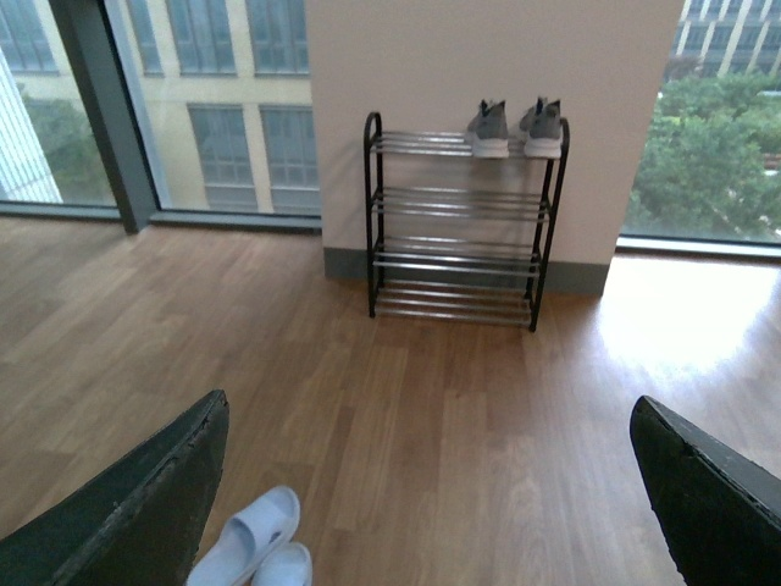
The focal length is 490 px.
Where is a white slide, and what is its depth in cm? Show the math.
Position in the image: (261, 528)
Opposite edges: (226, 523), (261, 561)
Size in the image = √((261 − 226)² + (561 − 523)²) = 52 px
True size ≈ 8.6 cm
Depth = focal length × true size / size in the image = 490 × 8.6 / 52 = 81.0 cm
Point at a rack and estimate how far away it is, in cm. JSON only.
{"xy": [461, 265], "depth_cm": 148.3}
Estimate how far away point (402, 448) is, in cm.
101.9
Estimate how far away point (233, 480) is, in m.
0.956
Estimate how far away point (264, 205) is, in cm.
191.3
